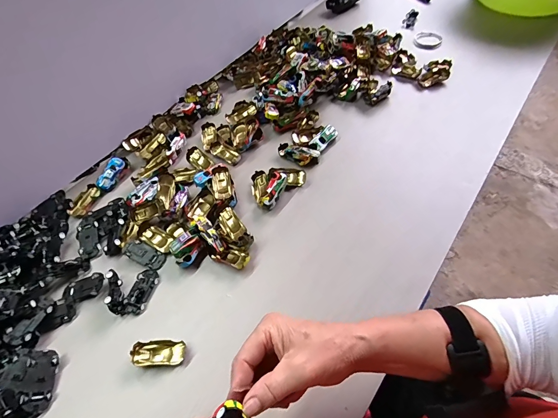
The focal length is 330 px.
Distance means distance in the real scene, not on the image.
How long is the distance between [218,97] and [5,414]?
1.965ft

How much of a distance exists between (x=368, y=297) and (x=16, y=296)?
0.484 m

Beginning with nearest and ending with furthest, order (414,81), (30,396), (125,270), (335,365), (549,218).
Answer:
1. (335,365)
2. (30,396)
3. (125,270)
4. (414,81)
5. (549,218)

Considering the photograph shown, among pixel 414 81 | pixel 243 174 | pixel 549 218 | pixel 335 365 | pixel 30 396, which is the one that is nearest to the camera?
pixel 335 365

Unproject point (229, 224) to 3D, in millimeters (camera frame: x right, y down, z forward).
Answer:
(-75, 23, 507)

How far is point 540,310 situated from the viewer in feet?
1.015

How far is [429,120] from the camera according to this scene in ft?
2.037

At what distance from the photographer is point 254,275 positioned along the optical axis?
47.9 cm

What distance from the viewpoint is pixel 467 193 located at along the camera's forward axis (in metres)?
0.540

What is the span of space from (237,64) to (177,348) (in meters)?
0.617

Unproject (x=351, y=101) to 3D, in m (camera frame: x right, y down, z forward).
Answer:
(0.146, -0.217, 0.673)

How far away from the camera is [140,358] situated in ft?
1.343

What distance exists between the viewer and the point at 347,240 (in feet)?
1.771

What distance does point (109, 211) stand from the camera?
1.787 feet

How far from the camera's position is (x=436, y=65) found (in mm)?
716

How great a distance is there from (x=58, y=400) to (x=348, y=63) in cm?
73.6

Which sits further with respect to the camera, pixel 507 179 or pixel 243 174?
pixel 507 179

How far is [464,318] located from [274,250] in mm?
265

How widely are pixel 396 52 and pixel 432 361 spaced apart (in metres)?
0.666

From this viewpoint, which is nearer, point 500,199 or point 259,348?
point 259,348

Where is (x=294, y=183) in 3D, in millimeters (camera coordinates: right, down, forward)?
(26, -43, 559)

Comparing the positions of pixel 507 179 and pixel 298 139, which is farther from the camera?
pixel 507 179

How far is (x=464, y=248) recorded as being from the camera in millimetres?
1255
